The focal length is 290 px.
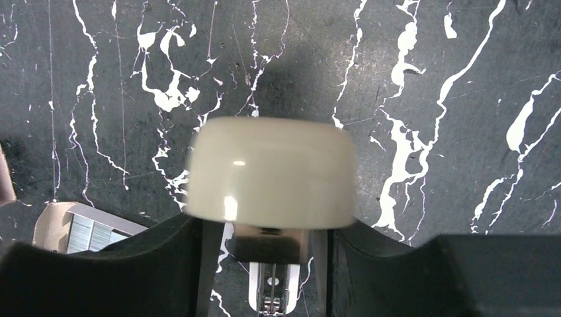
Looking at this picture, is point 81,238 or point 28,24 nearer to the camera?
point 28,24

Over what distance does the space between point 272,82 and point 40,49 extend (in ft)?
0.395

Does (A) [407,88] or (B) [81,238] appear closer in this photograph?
(A) [407,88]

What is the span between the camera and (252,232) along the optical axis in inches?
4.87

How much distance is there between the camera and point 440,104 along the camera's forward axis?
144 millimetres

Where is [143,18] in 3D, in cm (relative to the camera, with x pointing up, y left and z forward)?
(7.0, 6.7, 13.9)

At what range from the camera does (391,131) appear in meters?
0.150

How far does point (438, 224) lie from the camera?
0.165m

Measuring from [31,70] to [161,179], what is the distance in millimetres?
87

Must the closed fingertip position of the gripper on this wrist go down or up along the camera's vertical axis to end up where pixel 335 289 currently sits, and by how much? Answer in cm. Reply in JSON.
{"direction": "down", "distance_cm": 1.8}

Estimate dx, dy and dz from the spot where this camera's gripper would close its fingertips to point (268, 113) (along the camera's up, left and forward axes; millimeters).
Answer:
(42, -2, 1)

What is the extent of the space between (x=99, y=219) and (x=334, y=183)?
143 mm

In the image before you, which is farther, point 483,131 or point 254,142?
point 483,131

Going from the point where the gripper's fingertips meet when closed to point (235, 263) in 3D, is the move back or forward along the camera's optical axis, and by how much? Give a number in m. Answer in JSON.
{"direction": "forward", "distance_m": 0.031}

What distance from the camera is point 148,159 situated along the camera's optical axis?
162mm

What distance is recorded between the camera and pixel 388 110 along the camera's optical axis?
0.147 meters

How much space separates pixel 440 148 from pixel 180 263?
13.9cm

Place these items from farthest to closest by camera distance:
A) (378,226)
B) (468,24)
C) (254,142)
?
(378,226)
(468,24)
(254,142)

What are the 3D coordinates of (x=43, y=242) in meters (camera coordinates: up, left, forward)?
(-0.046, 0.134, 0.161)

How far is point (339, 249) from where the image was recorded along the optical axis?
0.073m

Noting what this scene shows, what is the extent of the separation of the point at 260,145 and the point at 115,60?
103 mm

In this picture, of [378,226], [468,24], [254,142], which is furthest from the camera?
[378,226]

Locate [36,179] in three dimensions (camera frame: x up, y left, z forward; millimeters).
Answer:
(-11, 146, 169)

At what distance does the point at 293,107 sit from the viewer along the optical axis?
14.9 centimetres

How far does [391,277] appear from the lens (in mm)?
48

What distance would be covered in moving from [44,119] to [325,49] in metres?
0.157

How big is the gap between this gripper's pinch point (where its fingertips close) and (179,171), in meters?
0.053
